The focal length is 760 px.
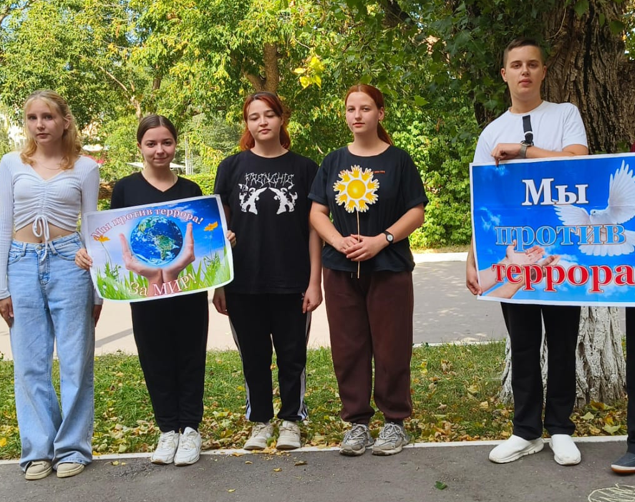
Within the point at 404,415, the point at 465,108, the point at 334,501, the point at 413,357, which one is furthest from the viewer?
the point at 465,108

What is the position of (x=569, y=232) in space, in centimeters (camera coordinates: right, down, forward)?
(140, -10, 414)

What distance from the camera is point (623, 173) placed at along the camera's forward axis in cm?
392

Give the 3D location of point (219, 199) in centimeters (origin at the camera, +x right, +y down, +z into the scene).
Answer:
(-58, -30, 452)

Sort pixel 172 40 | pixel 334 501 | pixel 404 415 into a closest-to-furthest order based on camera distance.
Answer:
pixel 334 501 → pixel 404 415 → pixel 172 40

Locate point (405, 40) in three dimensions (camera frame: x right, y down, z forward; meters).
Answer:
(0.71, -1.70, 6.19)

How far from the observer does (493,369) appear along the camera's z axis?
22.6ft

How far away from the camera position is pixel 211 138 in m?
56.2

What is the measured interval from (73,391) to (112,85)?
77.0 feet

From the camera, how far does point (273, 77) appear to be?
20.6 metres

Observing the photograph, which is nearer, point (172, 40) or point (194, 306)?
point (194, 306)

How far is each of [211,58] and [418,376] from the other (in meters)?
14.2

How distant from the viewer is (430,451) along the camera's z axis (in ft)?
14.8

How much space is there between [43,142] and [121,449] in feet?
6.58

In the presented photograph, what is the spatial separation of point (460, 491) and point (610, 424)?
5.15 ft

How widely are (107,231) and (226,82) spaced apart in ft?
52.9

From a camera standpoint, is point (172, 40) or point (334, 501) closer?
point (334, 501)

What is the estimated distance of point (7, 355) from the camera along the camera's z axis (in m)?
9.08

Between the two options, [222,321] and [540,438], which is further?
[222,321]

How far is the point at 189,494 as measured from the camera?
13.3 feet

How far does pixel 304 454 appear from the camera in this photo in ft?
15.0

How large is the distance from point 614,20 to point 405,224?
203 centimetres

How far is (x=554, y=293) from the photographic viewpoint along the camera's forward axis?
4.09 meters
